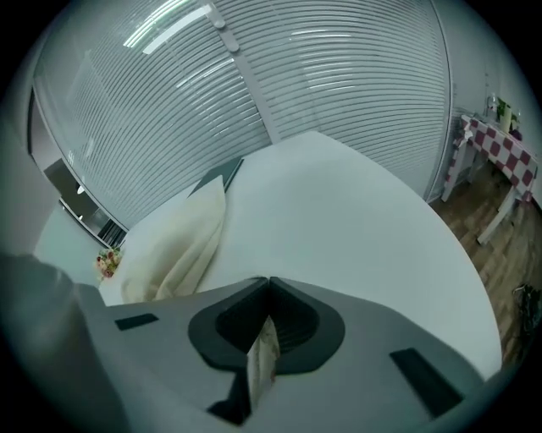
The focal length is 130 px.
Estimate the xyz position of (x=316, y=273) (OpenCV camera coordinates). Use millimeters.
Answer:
(39, 51, 103)

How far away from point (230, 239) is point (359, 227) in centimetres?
15.8

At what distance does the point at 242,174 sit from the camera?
31.2 centimetres

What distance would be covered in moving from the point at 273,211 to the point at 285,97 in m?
0.375

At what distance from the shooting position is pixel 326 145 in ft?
0.857

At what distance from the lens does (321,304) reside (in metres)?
0.060

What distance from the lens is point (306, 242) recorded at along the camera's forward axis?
12.8 cm

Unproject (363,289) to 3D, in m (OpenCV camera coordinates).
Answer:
(0.072, 0.058, 0.079)

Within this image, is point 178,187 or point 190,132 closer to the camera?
point 190,132

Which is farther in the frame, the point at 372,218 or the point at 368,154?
the point at 368,154

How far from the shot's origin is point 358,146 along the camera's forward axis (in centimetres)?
40.5

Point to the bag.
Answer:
[178, 245]

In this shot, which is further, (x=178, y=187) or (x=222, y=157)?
(x=178, y=187)

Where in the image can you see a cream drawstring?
(262, 354)

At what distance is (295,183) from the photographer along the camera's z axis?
0.203 m

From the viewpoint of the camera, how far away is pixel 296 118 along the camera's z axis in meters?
0.349

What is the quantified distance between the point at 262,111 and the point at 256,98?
0.044 meters

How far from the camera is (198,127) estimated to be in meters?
0.340

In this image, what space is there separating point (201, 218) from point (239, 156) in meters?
0.283
